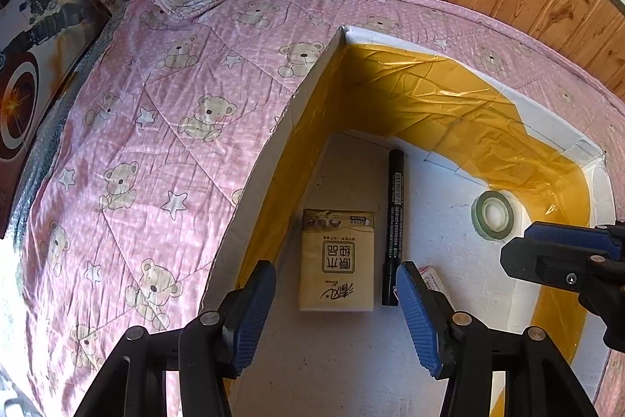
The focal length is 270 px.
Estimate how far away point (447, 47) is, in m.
0.317
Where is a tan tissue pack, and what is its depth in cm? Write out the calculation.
Position in the image: (336, 278)
Edges: (336, 310), (337, 211)
Span in the image = sqrt((337 - 336)**2 + (310 - 211)**2) = 99 px
True span ~ 7.2 cm
Depth = focal length * true span / span in the image = 270 * 7.2 / 99 = 19.6 cm
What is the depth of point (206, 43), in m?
0.283
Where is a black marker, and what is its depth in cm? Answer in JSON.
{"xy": [395, 222], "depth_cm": 21.1}
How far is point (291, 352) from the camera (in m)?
0.181
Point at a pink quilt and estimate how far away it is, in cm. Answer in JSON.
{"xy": [171, 121], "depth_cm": 24.7}
